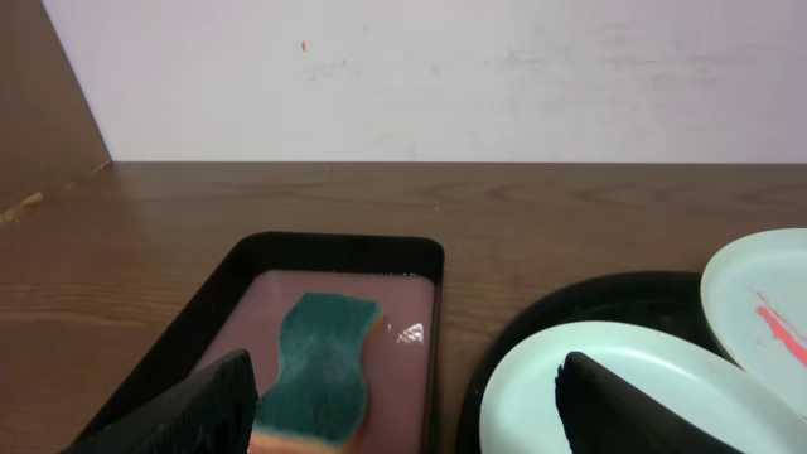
Q1. For someone standing behind the camera and looking the same way, is the plate at <685, 376> to their right or left?
A1. right

Q2. In the camera image, which side of the sponge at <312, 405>, right or left, is the one farther from the gripper?
A2. left

